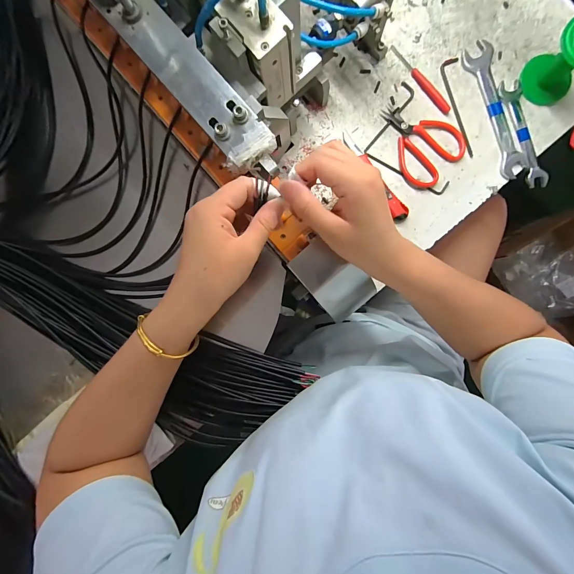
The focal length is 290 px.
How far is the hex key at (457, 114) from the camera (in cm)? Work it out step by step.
Edge pixels: (453, 57), (469, 156)
True size across the view: about 14.3 cm
Apparent size = sqrt((469 - 453)^2 + (156 - 57)^2) = 100 px
Distance from the camera = focal length * true size / apparent size = 290 * 14.3 / 100 = 41.5 cm
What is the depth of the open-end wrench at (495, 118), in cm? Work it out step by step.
Edge pixels: (476, 42), (515, 178)
True size across the view: about 20.3 cm
Apparent size = sqrt((515 - 476)^2 + (178 - 42)^2) = 141 px
Distance from the camera = focal length * true size / apparent size = 290 * 20.3 / 141 = 41.8 cm
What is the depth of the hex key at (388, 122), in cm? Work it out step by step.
Edge pixels: (413, 89), (364, 152)
True size across the view: about 11.6 cm
Apparent size = sqrt((413 - 364)^2 + (152 - 89)^2) = 80 px
Distance from the camera = focal length * true size / apparent size = 290 * 11.6 / 80 = 42.0 cm
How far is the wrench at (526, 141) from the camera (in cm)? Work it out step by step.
Edge pixels: (503, 81), (536, 185)
True size across the view: about 15.4 cm
Apparent size = sqrt((536 - 503)^2 + (185 - 81)^2) = 109 px
Distance from the camera = focal length * true size / apparent size = 290 * 15.4 / 109 = 41.0 cm
